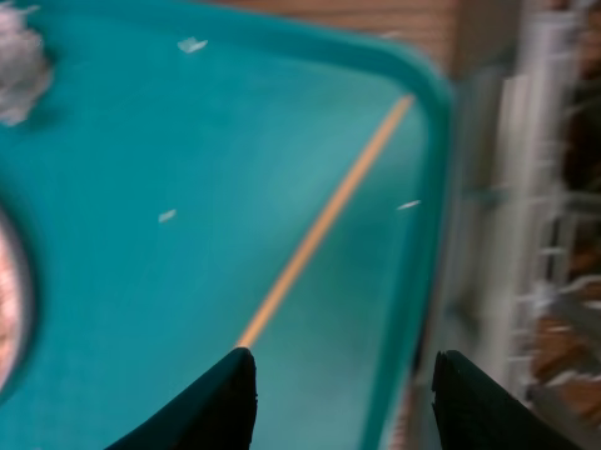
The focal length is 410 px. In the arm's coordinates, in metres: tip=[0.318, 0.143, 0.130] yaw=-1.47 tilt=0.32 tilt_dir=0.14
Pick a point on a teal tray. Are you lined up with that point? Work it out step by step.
Teal tray: pixel (218, 133)
Spot straight below the gripper: (348, 259)
Offset right in the picture ≈ -0.072 m
Offset up in the picture ≈ 0.070 m
Picture right, in the arm's axes = (cos(yaw), sin(yaw)) = (cos(-1.47), sin(-1.47)) = (0.101, -0.995)
Picture up, in the arm's axes = (-sin(yaw), cos(yaw)) = (0.995, 0.101)
Move = offset right × picture right + offset up × picture up = -0.072 × (0.101, -0.995) + 0.070 × (0.995, 0.101) = (0.062, 0.079) m
Target = tip + move = (0.318, 0.143) + (0.062, 0.079) = (0.380, 0.222) m
Length of the move = √(0.062² + 0.079²) = 0.100 m
Lined up (within 0.02 m)? 0.100 ≥ 0.02, so no
